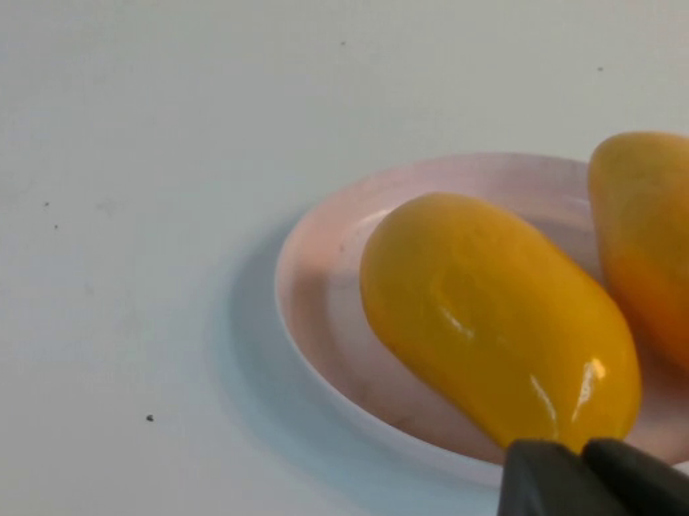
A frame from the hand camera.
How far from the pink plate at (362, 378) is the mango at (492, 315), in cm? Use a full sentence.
A straight line from the mango at (492, 315) to the pink plate at (362, 378) would be 6.8 centimetres long.

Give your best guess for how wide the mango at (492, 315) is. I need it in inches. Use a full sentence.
Side to side, the width of the mango at (492, 315) is about 2.4 inches.

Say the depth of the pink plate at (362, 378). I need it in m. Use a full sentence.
From where the picture was taken, the pink plate at (362, 378) is about 0.299 metres away.

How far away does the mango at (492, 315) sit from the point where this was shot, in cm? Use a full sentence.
The mango at (492, 315) lies at roughly 24.2 centimetres from the camera.

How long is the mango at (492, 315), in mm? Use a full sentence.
In the real world, the longest dimension of the mango at (492, 315) is about 107 millimetres.

